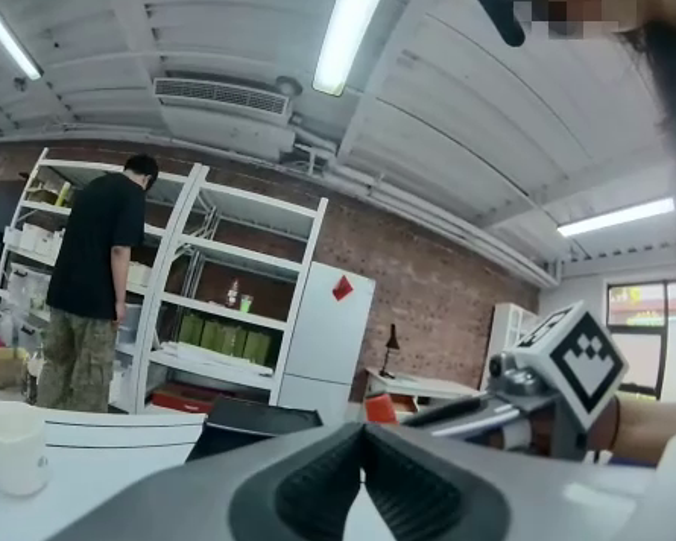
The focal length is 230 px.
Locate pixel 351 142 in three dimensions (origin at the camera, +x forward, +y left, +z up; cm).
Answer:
(208.2, -11.4, 121.5)

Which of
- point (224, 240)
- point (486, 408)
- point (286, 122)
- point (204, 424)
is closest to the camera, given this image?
point (486, 408)

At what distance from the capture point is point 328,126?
7.183ft

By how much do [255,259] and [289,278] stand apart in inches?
26.18

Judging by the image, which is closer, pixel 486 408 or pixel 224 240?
pixel 486 408

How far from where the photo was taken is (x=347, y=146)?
2153mm

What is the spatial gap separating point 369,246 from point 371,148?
3.467ft

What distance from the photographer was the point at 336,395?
157.9 cm

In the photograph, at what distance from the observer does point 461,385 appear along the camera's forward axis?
92.39 inches

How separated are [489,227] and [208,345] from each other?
327.5 centimetres

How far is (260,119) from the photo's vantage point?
1.925 m

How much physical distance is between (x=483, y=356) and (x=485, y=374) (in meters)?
0.262

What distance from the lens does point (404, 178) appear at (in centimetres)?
262.4

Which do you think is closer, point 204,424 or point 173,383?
point 204,424

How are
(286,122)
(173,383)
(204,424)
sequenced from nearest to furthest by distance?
(204,424) < (173,383) < (286,122)

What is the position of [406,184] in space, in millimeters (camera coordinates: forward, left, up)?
(2703, -811, 1063)

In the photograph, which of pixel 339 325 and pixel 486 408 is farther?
pixel 339 325

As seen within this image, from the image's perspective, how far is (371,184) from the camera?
2.294 metres

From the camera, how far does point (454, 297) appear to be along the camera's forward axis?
2745mm

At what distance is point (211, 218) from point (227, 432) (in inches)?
88.51

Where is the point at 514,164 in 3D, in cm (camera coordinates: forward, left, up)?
(184.2, -167.1, 110.3)

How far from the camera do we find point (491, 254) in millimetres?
2816

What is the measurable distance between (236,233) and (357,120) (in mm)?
1518
